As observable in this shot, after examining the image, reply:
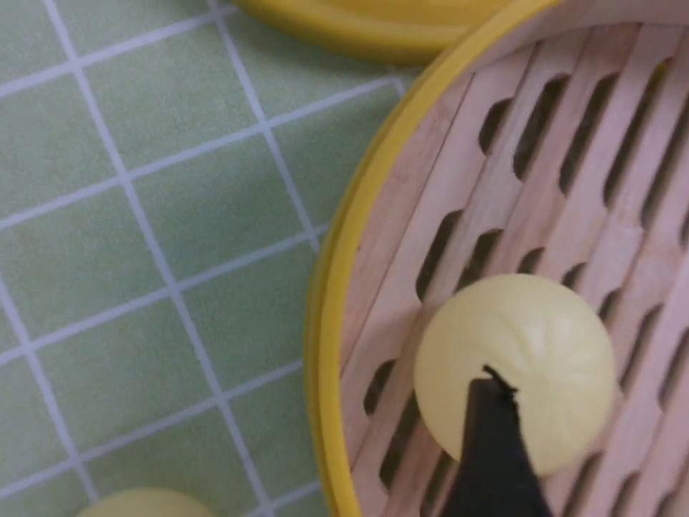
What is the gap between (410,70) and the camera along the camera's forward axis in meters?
0.222

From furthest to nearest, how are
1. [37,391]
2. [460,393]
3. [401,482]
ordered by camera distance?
[37,391] → [401,482] → [460,393]

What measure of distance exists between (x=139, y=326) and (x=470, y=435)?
0.143 m

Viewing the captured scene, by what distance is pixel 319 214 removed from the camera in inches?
8.53

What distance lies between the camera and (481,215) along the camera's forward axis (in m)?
0.195

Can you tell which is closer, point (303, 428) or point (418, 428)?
point (418, 428)

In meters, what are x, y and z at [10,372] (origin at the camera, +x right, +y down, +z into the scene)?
(-0.103, 0.035, 0.207)

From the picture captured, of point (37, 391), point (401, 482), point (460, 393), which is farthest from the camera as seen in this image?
point (37, 391)

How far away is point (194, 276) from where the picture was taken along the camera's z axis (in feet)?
0.698

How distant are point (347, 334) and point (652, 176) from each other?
10.9 centimetres

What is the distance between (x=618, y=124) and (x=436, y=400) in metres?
0.107

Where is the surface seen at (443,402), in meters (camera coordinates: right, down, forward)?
(0.025, 0.036, 0.162)

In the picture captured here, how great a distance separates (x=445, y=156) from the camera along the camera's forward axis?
0.633 feet

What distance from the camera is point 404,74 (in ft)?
0.726

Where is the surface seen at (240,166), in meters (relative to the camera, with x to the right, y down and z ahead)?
(-0.034, -0.030, 0.215)

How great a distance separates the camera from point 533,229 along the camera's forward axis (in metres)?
0.197

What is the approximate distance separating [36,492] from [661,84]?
23.3 cm

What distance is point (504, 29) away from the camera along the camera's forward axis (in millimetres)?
155

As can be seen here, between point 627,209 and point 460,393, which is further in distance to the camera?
point 627,209

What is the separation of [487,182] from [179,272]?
0.335ft

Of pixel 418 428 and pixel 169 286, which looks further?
pixel 169 286

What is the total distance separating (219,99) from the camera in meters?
0.215

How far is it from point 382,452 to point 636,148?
0.404 ft
